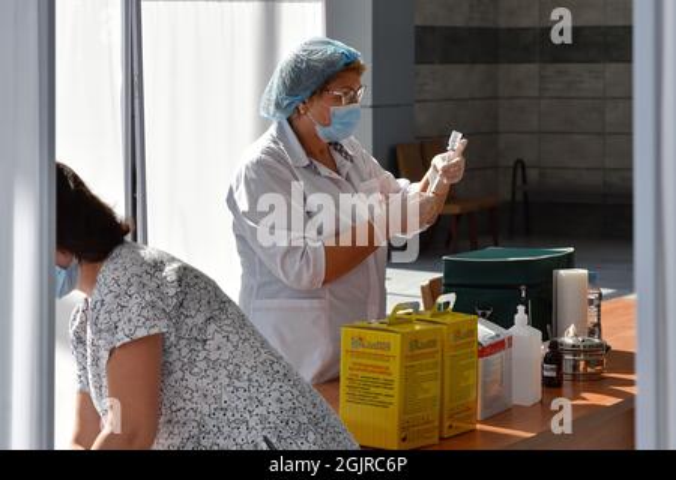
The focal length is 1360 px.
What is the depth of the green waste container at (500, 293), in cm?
347.1
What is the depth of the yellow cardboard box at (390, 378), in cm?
269.3
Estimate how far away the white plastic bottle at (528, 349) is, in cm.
306.2
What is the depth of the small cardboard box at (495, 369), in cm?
298.2
